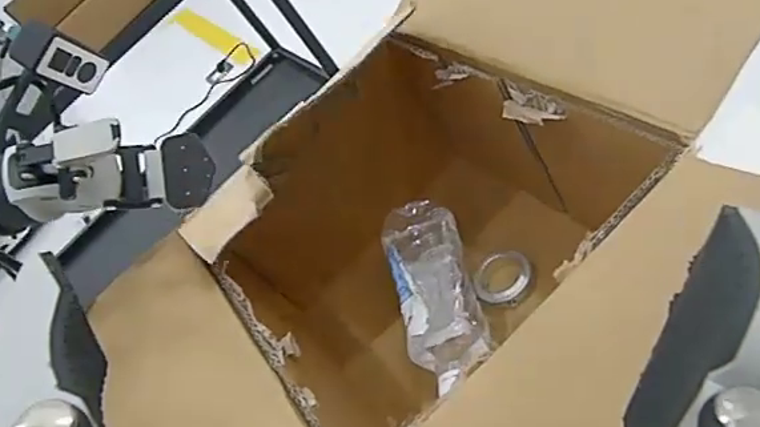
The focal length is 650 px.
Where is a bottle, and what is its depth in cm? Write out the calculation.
Location: (431, 286)
Edge pixels: (400, 306), (470, 284)
Size in pixels = √((470 − 400)² + (306 − 284)²) = 73 px
Physical size ≈ 5.7 cm
Depth = focal length × physical size ÷ size in pixels = 650 × 5.7 ÷ 73 = 50.8 cm
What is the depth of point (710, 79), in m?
0.322
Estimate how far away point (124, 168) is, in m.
0.458
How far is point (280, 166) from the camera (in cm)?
53.9
